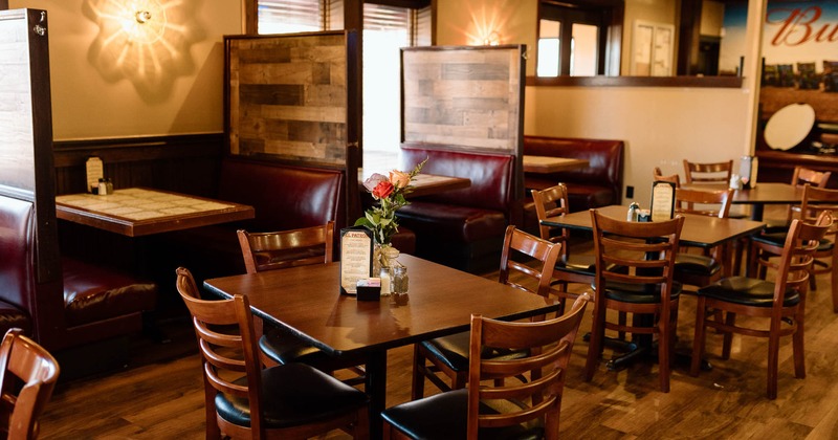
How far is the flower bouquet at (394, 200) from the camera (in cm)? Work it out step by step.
Opposite edges: (427, 157), (389, 245)
True size ≈ 31.7 cm
Apparent size = sqrt((427 - 389)^2 + (245 - 157)^2) = 96 px
Focal length ≈ 810 px
Distance = focal length * true size / apparent size = 810 * 31.7 / 96 = 267.5 cm
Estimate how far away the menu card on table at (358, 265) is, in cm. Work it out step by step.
Opposite edges: (354, 227), (354, 295)
True size ≈ 22.7 cm
Apparent size = 295 - 227 = 68 px
Distance = focal length * true size / apparent size = 810 * 22.7 / 68 = 270.4 cm
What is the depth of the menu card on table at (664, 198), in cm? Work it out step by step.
Opposite edges: (663, 181), (661, 221)
True size ≈ 20.9 cm
Apparent size = sqrt((663 - 661)^2 + (221 - 181)^2) = 40 px
Distance = focal length * true size / apparent size = 810 * 20.9 / 40 = 423.2 cm
